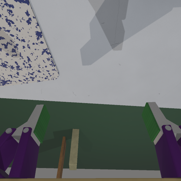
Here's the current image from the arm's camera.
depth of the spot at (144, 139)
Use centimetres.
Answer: 242.8 centimetres.
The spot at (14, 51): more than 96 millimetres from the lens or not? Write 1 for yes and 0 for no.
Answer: 1
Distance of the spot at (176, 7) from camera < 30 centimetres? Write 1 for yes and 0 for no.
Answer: 1
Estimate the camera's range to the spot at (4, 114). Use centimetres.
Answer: 180.2 centimetres.
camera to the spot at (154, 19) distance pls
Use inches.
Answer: 4.6 inches.
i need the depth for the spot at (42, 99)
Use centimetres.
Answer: 19.6 centimetres.
